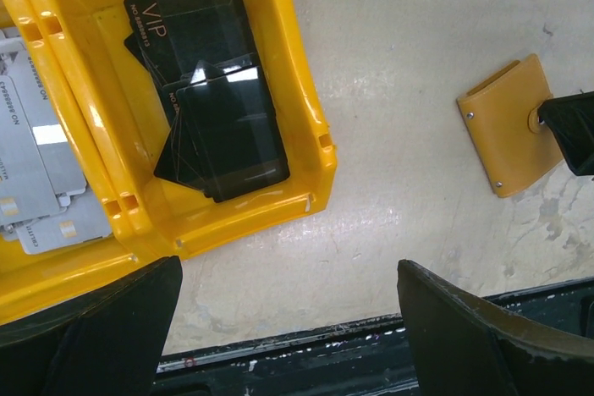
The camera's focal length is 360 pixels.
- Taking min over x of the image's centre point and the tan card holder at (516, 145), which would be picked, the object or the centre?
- the centre
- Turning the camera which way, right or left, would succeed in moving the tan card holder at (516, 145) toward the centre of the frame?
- right
